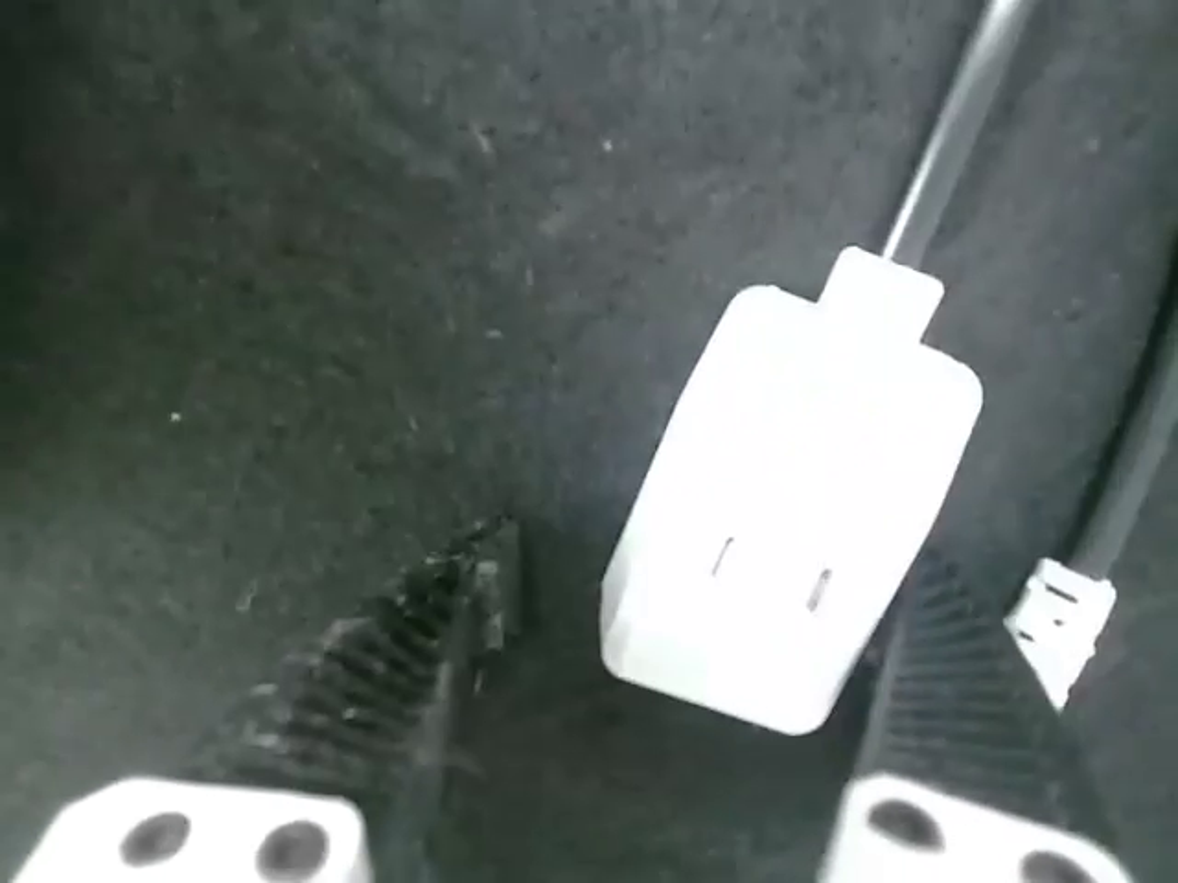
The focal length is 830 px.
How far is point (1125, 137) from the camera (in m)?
0.097
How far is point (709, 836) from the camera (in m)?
0.132
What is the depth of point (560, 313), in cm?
10.6
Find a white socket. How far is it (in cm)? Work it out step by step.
Location: (794, 506)
Opposite edges: (701, 704), (891, 265)
Size in pixels = √((891 − 701)² + (704 − 265)²) = 478 px
Real size ≈ 6.0 cm
Distance = focal length × real size ÷ size in pixels = 830 × 6.0 ÷ 478 = 10.4 cm
